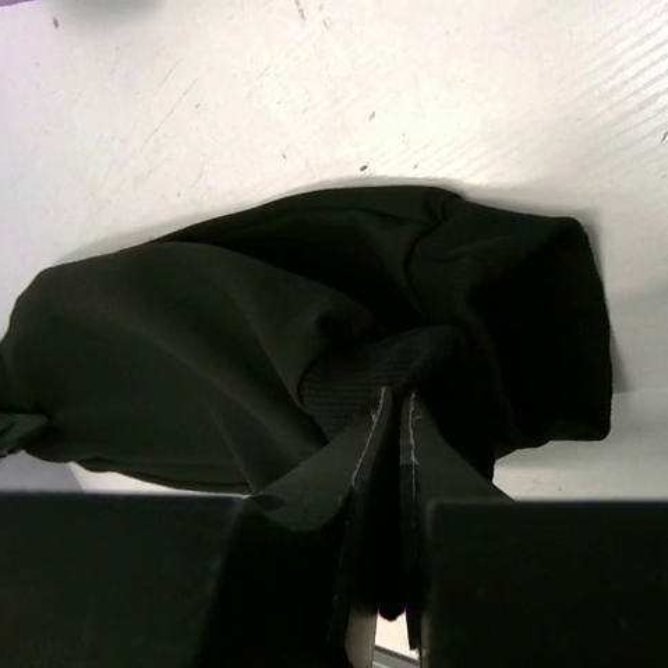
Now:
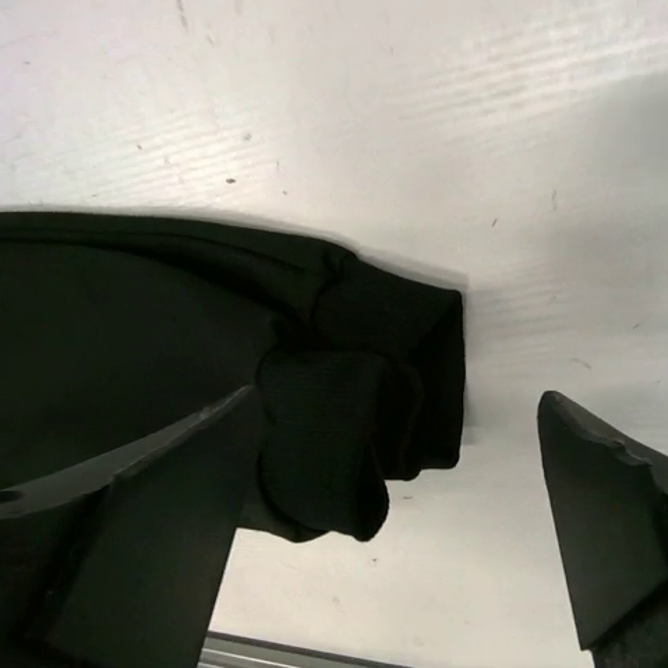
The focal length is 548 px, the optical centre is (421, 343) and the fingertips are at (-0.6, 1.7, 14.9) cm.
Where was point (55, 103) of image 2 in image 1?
[219, 136]
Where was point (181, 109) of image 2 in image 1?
[312, 106]
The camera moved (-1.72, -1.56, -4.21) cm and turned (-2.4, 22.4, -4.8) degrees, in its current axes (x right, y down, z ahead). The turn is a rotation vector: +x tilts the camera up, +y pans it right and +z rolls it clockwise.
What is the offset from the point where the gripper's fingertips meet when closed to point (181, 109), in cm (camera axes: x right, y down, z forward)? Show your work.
Match in image 1: (312, 106)
Lens distortion: small
Without the rotation = (312, 106) rotated by (2.4, -22.4, 4.8) degrees = (78, 14)
Shift in x = 78 − 181 = -103 px
Pixels from centre = 78 − 421 = -343 px
Depth = (focal length × move right − pixels from centre × move ahead) / shift = (548 × (-1.72) − (-343) × (-4.21)) / (-103) = (-942.56 − 1444.03) / (-103) = -2386.59 / (-103) = 23.2 cm
Right of the camera ≈ -10.2 cm
Down from the camera ≈ -10.0 cm
From the fingertips = (right, down, depth) − fingertips = (-10.2, -10.0, 23.2) − (-0.6, 1.7, 14.9) = (-9.6, -11.7, 8.3) cm
Between the fingers? no
